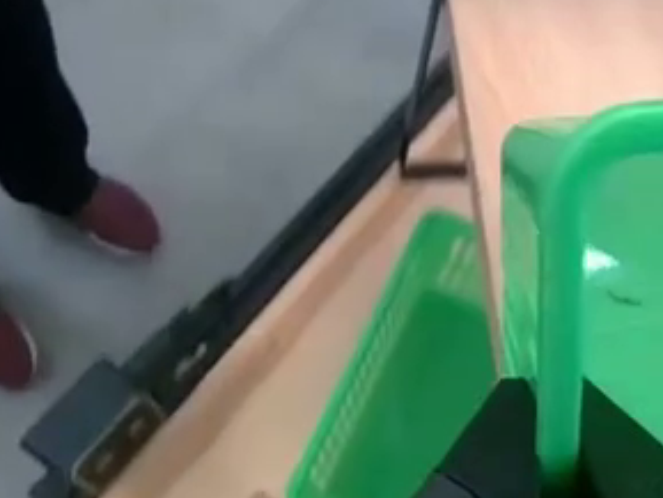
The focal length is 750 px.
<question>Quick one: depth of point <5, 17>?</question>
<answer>About 88.4 centimeters.</answer>
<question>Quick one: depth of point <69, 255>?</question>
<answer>About 134.2 centimeters.</answer>
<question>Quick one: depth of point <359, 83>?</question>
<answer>About 155.7 centimeters.</answer>
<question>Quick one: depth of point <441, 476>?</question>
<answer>About 7.2 centimeters.</answer>
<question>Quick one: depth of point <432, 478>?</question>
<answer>About 7.2 centimeters.</answer>
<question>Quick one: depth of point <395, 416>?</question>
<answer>About 37.8 centimeters.</answer>
